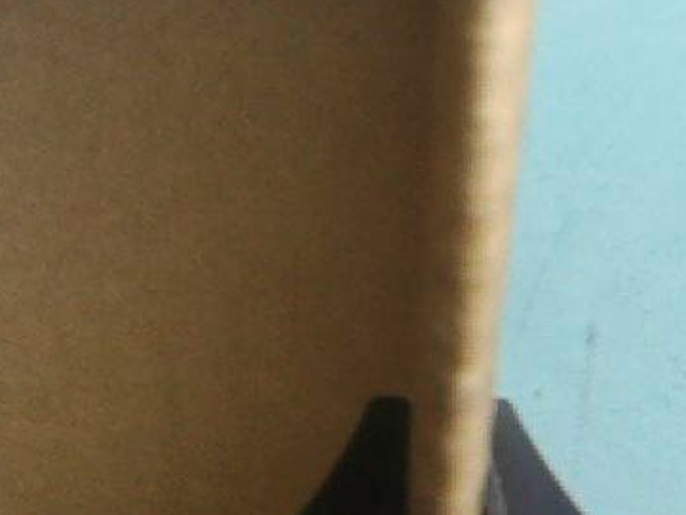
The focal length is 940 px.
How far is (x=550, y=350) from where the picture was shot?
428 mm

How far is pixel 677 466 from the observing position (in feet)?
1.362

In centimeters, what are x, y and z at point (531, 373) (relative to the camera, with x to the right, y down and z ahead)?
(8.6, 5.3, 42.5)

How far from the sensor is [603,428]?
1.372ft

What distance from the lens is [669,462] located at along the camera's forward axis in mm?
415

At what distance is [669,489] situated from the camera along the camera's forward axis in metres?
0.412

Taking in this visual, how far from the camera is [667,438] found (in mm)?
419

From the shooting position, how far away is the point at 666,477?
0.413 metres

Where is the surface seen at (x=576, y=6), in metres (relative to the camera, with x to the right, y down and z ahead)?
(0.122, -0.131, 0.479)

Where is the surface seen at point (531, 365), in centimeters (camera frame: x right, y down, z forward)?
(8.6, 5.0, 42.6)

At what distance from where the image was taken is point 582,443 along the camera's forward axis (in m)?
0.415

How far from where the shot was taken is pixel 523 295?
1.436ft

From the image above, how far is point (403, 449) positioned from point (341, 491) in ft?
0.038

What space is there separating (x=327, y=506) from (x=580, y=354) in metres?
0.355
